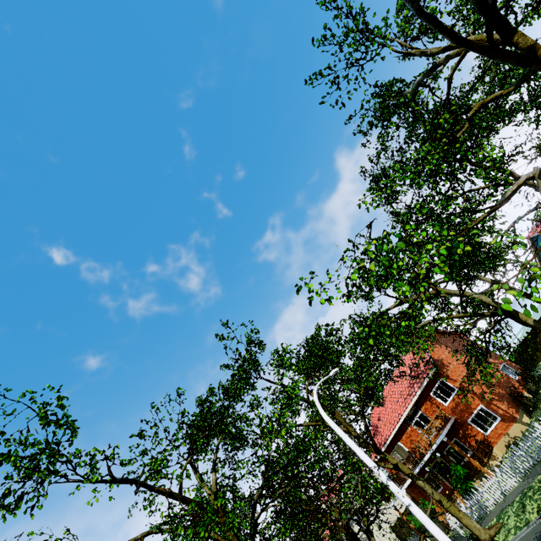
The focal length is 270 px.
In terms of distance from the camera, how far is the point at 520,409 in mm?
20891

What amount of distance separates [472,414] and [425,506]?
27.8 ft

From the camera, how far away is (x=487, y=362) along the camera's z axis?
618 inches

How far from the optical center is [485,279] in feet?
78.8

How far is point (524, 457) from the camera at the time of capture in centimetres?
1689

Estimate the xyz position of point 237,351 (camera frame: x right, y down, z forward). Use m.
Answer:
(-1.73, 4.30, 14.40)

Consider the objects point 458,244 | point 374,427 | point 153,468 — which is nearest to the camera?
point 458,244

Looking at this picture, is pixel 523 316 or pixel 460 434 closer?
pixel 523 316

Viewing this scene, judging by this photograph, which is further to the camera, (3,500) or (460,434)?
(460,434)

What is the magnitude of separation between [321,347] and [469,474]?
1734 centimetres

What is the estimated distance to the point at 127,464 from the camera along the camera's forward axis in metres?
9.22

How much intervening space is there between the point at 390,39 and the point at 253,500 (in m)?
16.3

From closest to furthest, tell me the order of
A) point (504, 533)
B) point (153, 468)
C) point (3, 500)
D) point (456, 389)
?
point (3, 500) < point (153, 468) < point (504, 533) < point (456, 389)

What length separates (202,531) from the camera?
25.2 ft

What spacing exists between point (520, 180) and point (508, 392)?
993 inches

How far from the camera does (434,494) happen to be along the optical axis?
15828 mm

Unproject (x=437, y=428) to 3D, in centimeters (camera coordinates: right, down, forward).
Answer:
(1317, 1244, 2134)

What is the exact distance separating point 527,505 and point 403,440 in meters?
13.9

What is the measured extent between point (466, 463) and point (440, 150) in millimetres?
24255

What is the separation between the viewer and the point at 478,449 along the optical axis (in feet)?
70.7

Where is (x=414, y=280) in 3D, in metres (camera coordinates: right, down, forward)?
(3.32, 0.22, 6.23)

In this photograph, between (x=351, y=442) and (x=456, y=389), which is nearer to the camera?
(x=351, y=442)

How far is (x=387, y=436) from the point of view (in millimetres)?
26719
